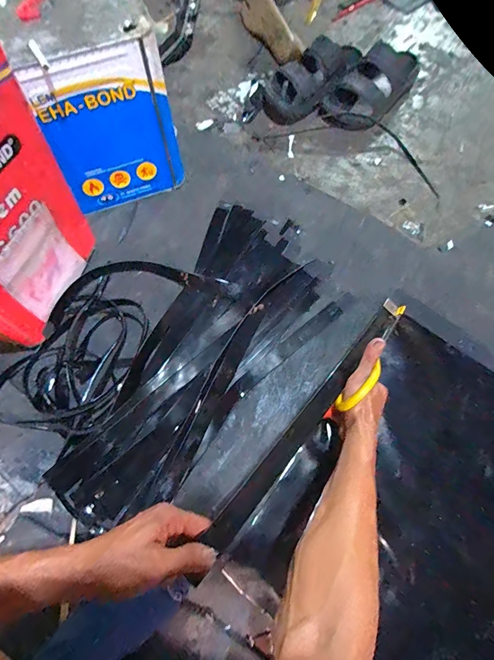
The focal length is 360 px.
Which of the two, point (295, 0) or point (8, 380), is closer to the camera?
point (8, 380)

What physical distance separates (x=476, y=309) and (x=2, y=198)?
74.4 centimetres

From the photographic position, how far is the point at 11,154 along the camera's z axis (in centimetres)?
45.4

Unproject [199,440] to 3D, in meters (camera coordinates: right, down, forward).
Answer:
(-0.074, 0.172, 0.552)

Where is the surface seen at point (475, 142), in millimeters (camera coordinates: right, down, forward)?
(499, -407, 808)

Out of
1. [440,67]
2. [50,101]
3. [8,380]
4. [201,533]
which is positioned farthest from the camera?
[440,67]

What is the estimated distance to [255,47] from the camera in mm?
866

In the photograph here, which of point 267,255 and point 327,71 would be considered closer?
point 267,255

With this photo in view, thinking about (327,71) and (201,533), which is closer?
(201,533)

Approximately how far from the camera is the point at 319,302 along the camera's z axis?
2.082 feet

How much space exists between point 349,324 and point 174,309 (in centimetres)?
30.0

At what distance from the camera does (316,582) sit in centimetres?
32.7

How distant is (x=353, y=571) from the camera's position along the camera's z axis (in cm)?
32.8

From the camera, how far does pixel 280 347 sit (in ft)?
2.020

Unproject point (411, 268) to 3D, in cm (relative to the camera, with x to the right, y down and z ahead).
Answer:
(29.4, -10.9, 65.0)

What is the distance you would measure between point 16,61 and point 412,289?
2.202 ft

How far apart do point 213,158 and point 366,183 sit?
31.7cm

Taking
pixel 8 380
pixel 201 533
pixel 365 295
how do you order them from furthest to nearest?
pixel 365 295 → pixel 8 380 → pixel 201 533

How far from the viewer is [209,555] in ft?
1.065

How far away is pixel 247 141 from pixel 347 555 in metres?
0.748

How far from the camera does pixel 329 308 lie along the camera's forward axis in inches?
24.91

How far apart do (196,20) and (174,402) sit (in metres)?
0.958

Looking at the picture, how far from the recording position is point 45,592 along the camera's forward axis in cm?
27.4
